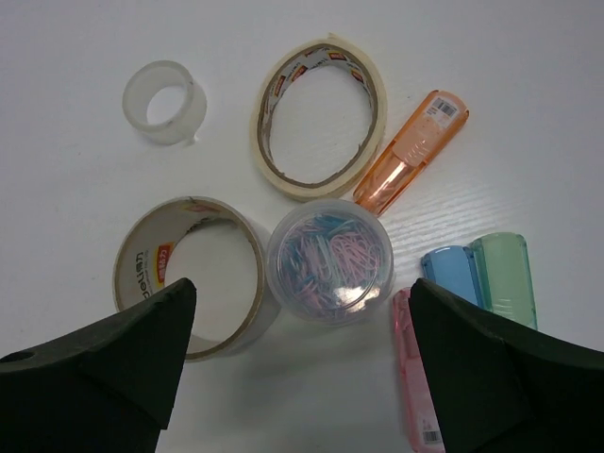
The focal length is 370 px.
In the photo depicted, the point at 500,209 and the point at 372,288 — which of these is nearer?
the point at 372,288

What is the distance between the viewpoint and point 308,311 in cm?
17.2

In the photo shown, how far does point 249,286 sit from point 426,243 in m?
0.107

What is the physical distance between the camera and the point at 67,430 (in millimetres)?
68

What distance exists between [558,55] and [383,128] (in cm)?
11.4

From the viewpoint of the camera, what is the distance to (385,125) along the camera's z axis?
0.700 feet

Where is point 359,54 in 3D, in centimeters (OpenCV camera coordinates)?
(3.2, -10.7, 22.0)

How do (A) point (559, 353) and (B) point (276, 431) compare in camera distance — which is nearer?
(A) point (559, 353)

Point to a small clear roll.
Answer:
[165, 103]

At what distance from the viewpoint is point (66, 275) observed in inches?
9.63

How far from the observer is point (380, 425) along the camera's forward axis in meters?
0.201

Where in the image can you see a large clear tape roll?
[249,319]

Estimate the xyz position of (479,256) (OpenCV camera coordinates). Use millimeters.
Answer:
(93, 14, 195)

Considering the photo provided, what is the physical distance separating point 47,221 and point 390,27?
0.266 m

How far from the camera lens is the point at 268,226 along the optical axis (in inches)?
8.92

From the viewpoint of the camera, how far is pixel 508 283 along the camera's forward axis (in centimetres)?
18.7

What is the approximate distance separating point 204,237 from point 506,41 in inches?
8.75

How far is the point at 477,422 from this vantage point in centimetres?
9.0

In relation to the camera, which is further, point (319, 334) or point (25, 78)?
point (25, 78)

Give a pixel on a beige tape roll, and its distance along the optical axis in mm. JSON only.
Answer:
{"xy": [320, 117], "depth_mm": 231}
